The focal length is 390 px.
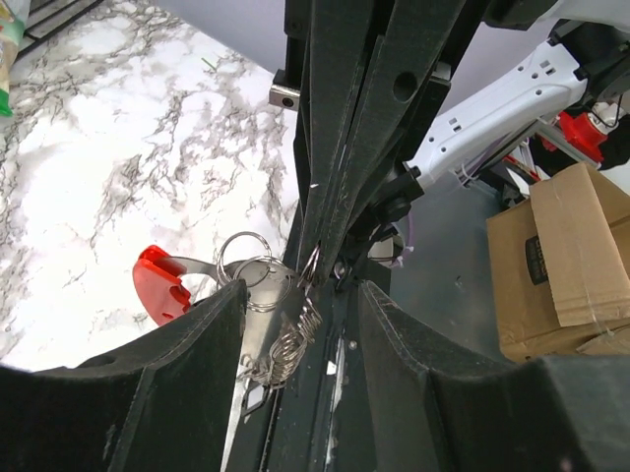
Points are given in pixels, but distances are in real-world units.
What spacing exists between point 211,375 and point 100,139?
0.44 metres

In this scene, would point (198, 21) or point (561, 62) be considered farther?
point (198, 21)

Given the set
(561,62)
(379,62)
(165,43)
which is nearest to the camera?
(379,62)

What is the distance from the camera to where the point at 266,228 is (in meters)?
0.50

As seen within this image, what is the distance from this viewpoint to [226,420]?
4.61 inches

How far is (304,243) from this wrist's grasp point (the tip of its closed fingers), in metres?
0.02

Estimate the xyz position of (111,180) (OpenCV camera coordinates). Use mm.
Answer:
(-230, -67, 428)

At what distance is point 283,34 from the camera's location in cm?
65.9

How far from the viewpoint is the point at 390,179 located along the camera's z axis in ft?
1.48

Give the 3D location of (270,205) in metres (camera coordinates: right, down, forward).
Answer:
(-0.064, -0.048, 0.524)

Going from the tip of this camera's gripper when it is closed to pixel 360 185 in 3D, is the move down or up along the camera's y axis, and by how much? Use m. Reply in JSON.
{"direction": "up", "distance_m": 0.039}

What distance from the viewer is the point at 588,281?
49.2 centimetres

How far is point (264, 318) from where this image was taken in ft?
0.53

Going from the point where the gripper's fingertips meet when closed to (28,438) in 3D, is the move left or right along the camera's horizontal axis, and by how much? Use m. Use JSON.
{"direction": "left", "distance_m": 0.026}

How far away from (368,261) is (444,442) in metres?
0.50

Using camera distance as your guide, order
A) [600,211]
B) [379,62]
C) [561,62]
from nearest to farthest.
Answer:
1. [379,62]
2. [561,62]
3. [600,211]

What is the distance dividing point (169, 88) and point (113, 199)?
208 millimetres

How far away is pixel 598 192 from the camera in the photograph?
0.64 meters

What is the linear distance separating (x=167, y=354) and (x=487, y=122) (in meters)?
0.43

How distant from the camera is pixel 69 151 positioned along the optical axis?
1.378ft

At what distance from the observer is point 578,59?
15.27 inches

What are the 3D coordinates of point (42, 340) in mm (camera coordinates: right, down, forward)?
(-235, 86, 326)

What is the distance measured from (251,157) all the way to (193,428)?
19.52 inches

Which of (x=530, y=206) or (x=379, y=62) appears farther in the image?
(x=530, y=206)

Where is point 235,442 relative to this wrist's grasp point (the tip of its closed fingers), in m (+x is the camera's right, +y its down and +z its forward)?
(-0.071, 0.172, 0.213)

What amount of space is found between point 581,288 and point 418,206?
0.28m
